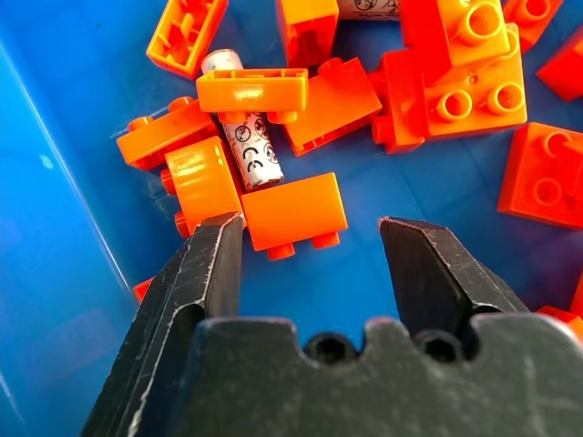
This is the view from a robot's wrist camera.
the orange brick @ [290, 213] grasp width - 18 mm
object length the orange brick @ [290, 213] - 30 mm
real distance the silver battery @ [248, 137] to the orange brick @ [290, 213] - 28 mm
